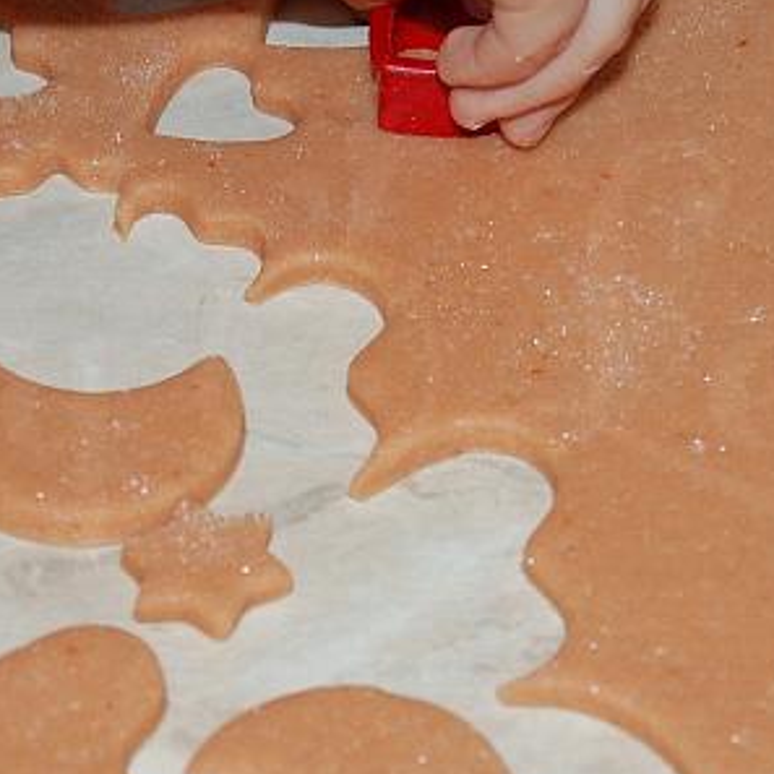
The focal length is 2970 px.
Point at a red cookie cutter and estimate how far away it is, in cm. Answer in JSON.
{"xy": [415, 61], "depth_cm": 61.0}
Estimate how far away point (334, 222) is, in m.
0.600
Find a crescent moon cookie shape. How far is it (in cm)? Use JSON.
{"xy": [79, 449], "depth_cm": 56.0}
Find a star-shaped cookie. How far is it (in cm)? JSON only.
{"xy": [204, 569], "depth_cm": 54.5}
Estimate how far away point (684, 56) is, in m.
0.631
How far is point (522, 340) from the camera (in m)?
0.577
